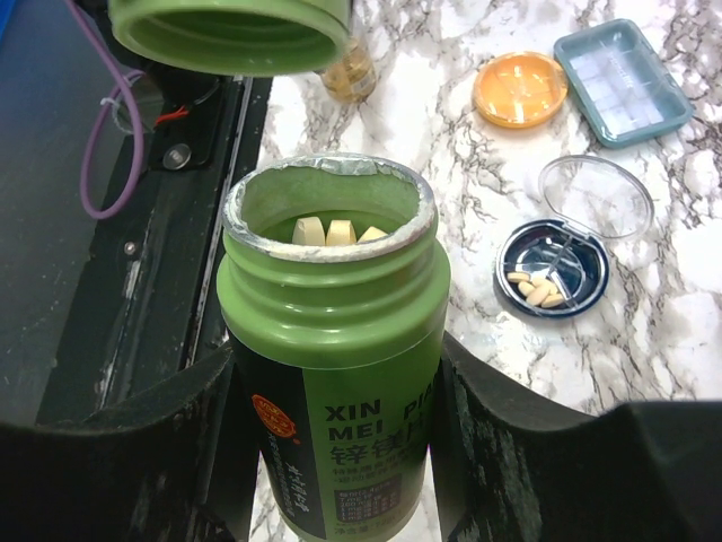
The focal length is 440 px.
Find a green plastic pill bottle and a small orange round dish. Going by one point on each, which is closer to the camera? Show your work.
Green plastic pill bottle: pixel (333, 328), depth ≈ 7.6 cm
Small orange round dish: pixel (519, 89), depth ≈ 37.3 cm
Comparison: 7.6 < 37.3
Answer: green plastic pill bottle
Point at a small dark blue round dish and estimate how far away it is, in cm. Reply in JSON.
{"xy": [553, 270], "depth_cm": 31.5}
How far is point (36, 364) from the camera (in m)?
0.389
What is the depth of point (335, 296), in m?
0.073
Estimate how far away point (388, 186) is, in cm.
9.7
